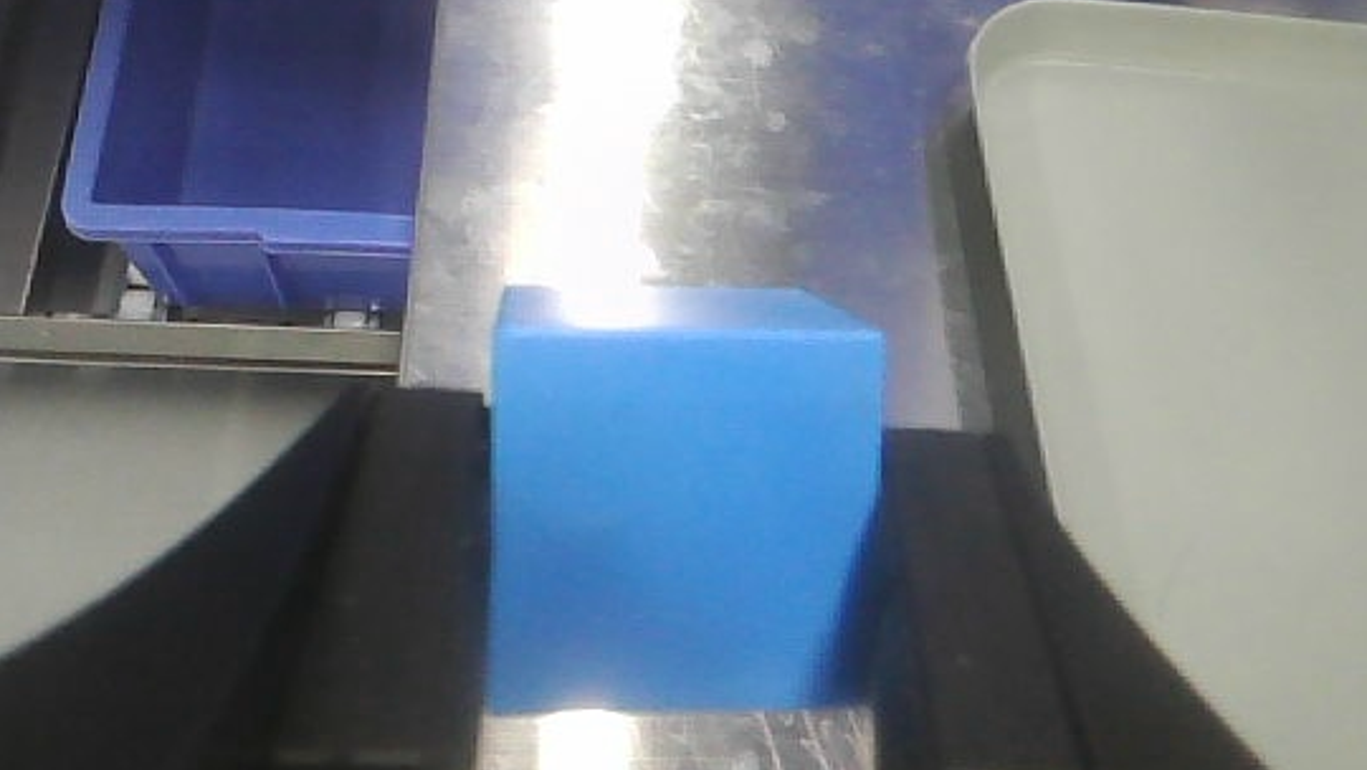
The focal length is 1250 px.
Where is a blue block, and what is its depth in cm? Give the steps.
Position in the image: (687, 434)
Edges: (494, 497), (874, 504)
Apparent size = √((874 - 494)² + (504 - 497)²) = 380 px
Physical size ≈ 3.4 cm
Depth = focal length × physical size / apparent size = 1250 × 3.4 / 380 = 11.2 cm
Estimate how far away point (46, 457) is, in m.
1.065
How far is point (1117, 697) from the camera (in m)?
0.082
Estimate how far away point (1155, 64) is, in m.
0.359
